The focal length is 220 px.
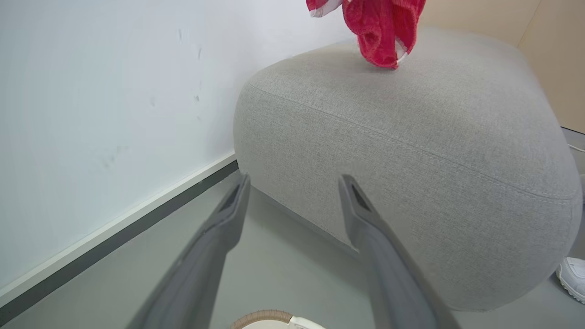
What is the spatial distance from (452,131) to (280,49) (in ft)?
1.746

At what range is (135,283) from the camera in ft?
1.396

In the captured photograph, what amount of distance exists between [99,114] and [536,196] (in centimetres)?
63.4

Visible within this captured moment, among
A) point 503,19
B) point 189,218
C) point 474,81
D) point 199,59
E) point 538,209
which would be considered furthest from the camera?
point 503,19

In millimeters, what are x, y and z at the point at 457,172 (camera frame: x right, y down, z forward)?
(199, -1, 265)

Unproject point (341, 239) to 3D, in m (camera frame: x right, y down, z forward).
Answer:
(0.088, 0.123, 0.413)

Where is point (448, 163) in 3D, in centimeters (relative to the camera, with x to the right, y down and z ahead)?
(19.1, -1.2, 27.0)

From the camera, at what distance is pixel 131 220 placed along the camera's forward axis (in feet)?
1.553

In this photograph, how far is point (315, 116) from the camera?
0.345 m

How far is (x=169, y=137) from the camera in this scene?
48.0 cm

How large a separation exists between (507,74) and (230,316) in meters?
0.735

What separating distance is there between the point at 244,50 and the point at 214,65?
9.5 centimetres

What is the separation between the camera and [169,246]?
1.619 feet

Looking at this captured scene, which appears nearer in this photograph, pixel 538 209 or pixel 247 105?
pixel 538 209

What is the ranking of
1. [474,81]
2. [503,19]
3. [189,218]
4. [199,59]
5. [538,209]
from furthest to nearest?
[503,19] > [189,218] > [199,59] > [474,81] > [538,209]

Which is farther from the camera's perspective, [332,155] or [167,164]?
[167,164]

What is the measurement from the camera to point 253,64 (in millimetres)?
583

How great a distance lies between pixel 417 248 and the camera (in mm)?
313

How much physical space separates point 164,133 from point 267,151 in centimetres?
24.1

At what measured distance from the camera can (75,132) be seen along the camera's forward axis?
344mm

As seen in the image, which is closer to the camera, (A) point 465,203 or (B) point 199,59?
(A) point 465,203

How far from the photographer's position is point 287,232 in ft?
1.784

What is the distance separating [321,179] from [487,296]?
28.8 cm
